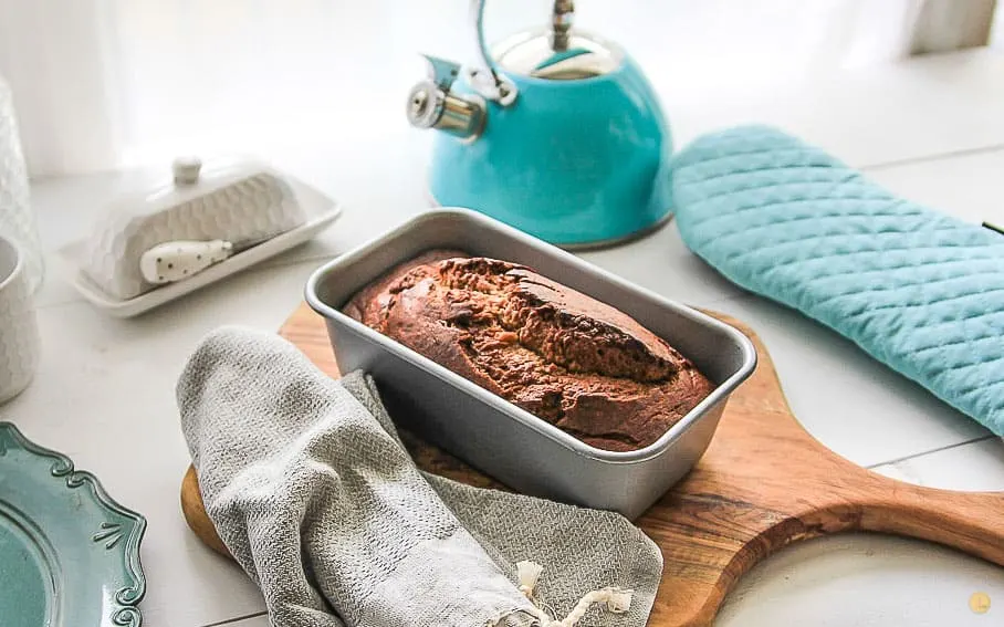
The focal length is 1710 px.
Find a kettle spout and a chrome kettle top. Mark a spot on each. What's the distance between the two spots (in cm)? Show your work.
Kettle spout: pixel (445, 103), depth ≈ 111.9 cm
Chrome kettle top: pixel (555, 59), depth ≈ 112.8 cm
Gap in the image plane ≈ 7.9 cm
Depth gap = 112.8 − 111.9 = 0.9 cm
Total distance = √(gap in the image plane² + depth gap²) = √(7.9² + 0.9²) = 8.0 cm
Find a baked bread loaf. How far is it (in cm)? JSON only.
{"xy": [535, 346], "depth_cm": 95.7}
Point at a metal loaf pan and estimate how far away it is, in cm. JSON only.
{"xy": [499, 418], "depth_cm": 91.6}
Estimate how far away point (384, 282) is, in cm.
101.6
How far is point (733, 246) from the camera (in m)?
1.122
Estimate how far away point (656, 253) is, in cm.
117.8
